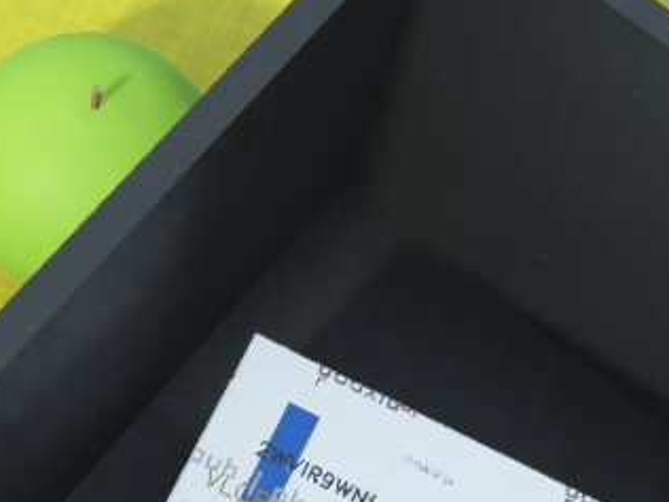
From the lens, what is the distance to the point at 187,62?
2.232 feet

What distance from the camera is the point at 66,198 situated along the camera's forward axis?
1.901 feet

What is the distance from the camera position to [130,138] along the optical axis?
1.914 ft

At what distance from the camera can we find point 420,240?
26.05 inches

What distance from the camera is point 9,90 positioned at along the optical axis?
0.590 meters

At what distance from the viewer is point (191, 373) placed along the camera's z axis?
0.631m

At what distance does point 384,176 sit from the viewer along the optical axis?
646mm

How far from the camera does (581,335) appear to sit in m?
0.641
